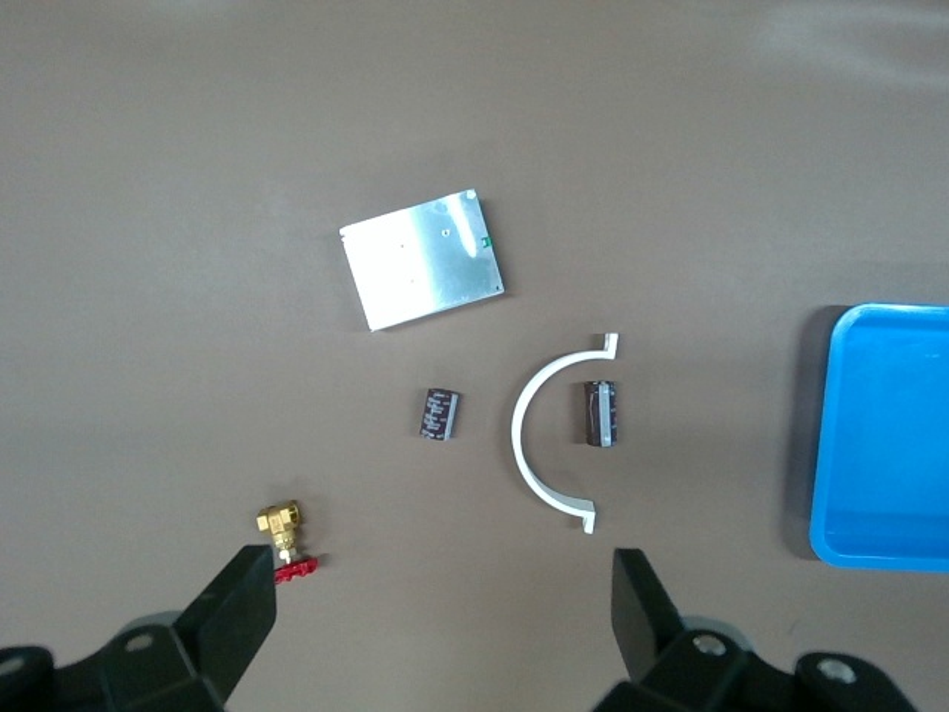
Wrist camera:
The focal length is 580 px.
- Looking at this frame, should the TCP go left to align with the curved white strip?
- no
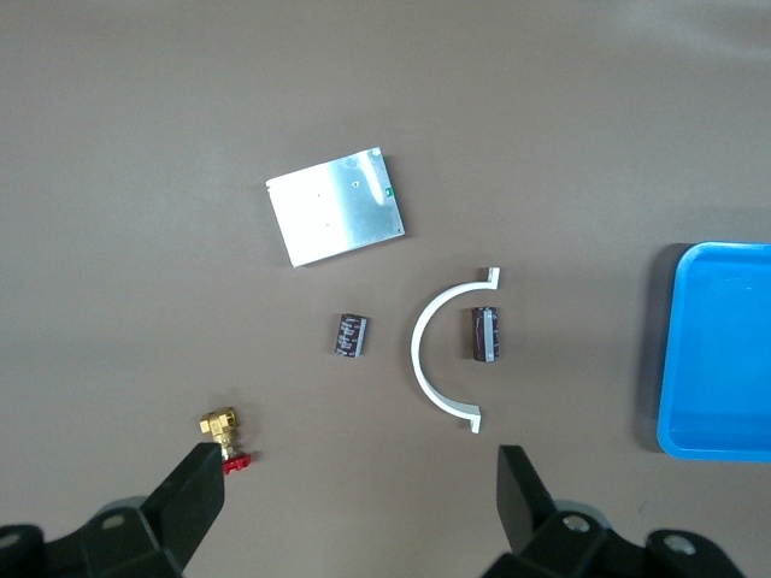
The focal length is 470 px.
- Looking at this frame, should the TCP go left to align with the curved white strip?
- no
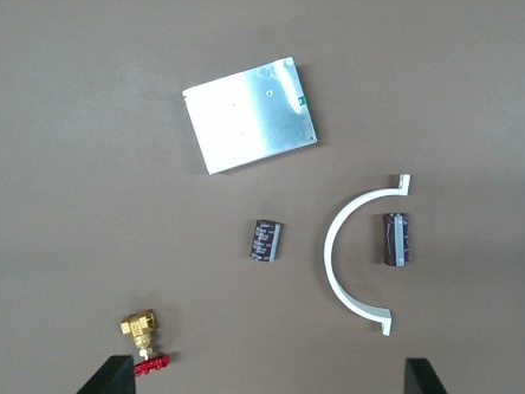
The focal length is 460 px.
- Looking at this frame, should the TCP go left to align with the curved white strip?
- no
